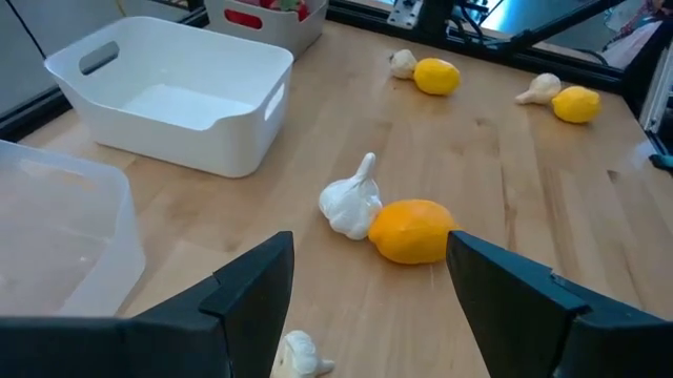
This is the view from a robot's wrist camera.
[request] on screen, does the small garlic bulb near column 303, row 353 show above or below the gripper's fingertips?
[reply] below
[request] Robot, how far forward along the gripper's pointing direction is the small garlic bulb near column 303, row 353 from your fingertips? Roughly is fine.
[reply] ~7cm
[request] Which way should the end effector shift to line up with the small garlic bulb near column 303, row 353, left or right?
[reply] left
